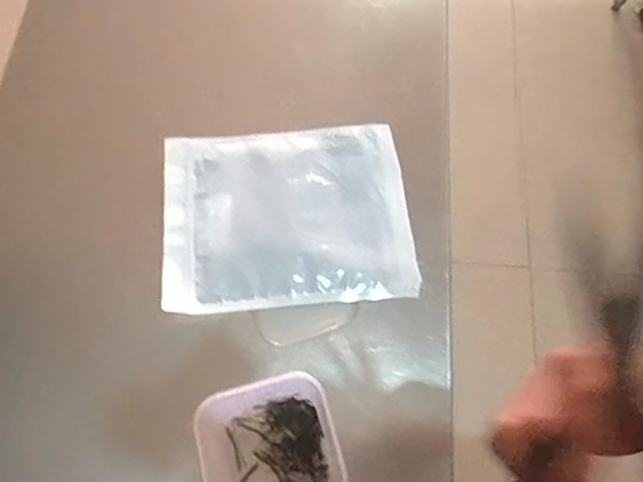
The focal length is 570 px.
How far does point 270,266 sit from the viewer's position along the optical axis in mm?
636

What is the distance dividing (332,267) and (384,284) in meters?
0.06

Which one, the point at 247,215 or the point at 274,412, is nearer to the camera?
the point at 274,412

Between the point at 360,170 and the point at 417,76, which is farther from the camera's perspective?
the point at 417,76

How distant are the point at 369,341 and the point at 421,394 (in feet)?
0.26

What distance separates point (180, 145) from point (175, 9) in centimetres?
40.5

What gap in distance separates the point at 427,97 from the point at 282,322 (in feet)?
1.25

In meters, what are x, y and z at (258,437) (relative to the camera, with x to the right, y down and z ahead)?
(-0.065, 0.202, 0.580)

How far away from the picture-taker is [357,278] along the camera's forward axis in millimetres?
642

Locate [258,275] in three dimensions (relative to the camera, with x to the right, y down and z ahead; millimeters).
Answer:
(-71, 39, 635)

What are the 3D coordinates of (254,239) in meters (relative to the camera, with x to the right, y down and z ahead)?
(-0.076, -0.001, 0.640)

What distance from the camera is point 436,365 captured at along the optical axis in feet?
2.04

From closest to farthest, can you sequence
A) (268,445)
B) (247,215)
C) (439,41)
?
1. (268,445)
2. (247,215)
3. (439,41)

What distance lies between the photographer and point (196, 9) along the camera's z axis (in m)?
0.98

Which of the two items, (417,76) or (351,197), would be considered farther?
(417,76)

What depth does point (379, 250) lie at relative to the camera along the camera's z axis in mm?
652

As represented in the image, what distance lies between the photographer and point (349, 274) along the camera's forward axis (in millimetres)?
642

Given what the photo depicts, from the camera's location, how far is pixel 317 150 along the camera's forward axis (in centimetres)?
70.3

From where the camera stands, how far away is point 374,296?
63.8cm

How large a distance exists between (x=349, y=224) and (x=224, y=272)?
0.507ft

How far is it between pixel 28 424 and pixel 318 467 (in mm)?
348

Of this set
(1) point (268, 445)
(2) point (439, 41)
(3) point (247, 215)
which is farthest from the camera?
(2) point (439, 41)

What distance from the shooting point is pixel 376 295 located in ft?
2.10
